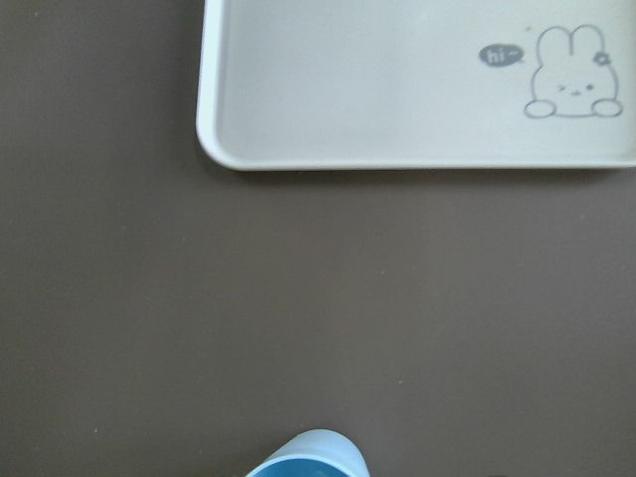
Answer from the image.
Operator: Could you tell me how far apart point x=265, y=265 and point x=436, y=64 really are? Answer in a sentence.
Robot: Point x=265, y=265 and point x=436, y=64 sit about 17.8 centimeters from each other.
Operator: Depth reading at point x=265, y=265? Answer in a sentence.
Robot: Relative to the camera, point x=265, y=265 sits at a depth of 30.5 centimeters.
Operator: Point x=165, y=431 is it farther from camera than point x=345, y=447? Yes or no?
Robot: Yes
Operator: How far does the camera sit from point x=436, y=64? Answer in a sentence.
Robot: Point x=436, y=64 appears at a camera distance of 31.0 centimeters.
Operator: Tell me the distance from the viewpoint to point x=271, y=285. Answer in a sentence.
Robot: The picture puts point x=271, y=285 at a depth of 30.2 centimeters.
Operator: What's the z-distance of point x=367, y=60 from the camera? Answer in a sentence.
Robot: Point x=367, y=60 is at a depth of 31.5 centimeters.
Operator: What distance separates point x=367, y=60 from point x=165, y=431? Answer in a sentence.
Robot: As the crow flies, point x=367, y=60 to point x=165, y=431 is 28.1 centimeters.
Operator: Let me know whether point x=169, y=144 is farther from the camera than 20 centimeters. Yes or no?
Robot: Yes
